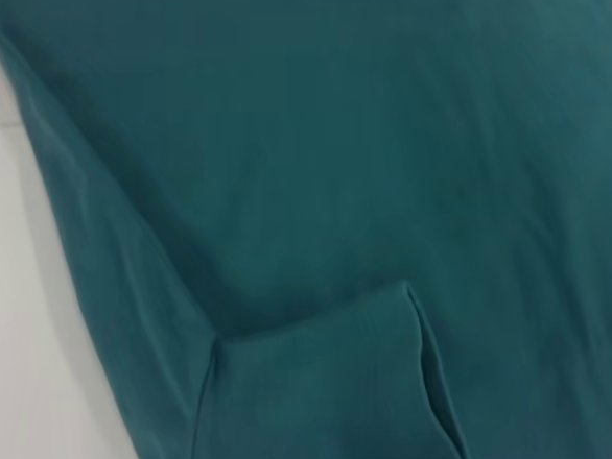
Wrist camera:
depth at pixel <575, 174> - 14.1in
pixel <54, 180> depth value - 11.9in
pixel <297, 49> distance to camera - 14.5in
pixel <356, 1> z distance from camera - 15.5in
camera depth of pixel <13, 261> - 11.2in
